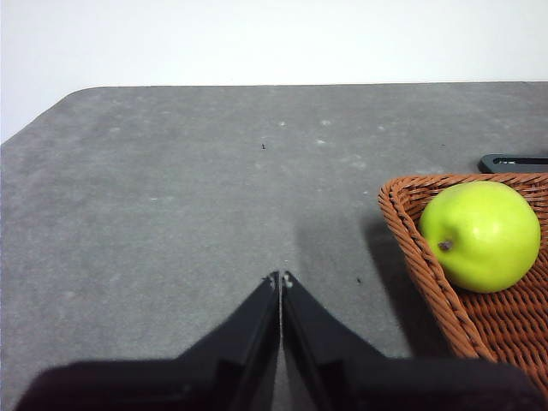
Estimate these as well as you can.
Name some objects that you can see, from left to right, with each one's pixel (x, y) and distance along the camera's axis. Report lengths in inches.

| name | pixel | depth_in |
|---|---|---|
| green apple | [485, 236] | 9.1 |
| black plastic object | [489, 163] | 17.7 |
| brown wicker basket | [510, 326] | 9.6 |

